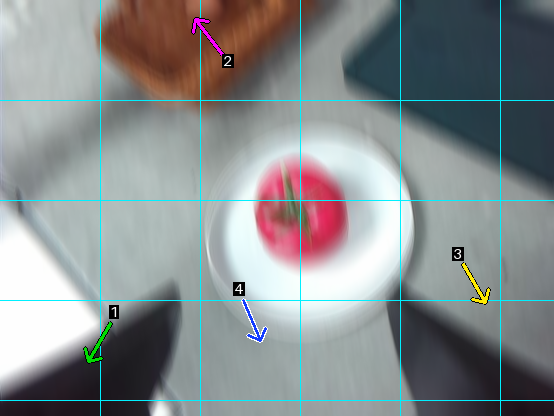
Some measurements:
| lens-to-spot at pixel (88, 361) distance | 3.2 inches. |
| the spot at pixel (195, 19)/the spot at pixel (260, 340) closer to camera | The spot at pixel (260, 340). |
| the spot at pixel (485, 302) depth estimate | 11.6 inches. |
